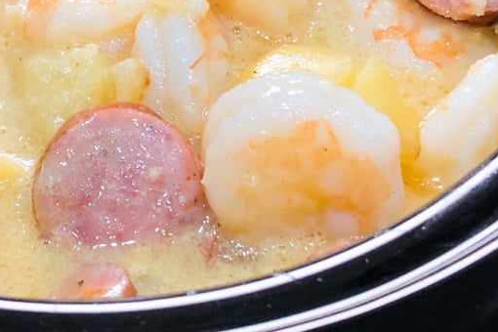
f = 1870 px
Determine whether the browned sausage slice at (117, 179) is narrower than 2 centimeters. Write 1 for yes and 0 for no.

0

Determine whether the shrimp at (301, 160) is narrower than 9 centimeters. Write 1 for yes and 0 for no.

1

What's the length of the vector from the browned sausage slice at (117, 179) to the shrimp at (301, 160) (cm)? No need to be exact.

Measured point to point, the browned sausage slice at (117, 179) and the shrimp at (301, 160) are 4 centimeters apart.

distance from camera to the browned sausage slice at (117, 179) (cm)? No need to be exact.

The browned sausage slice at (117, 179) is at a depth of 39 centimeters.

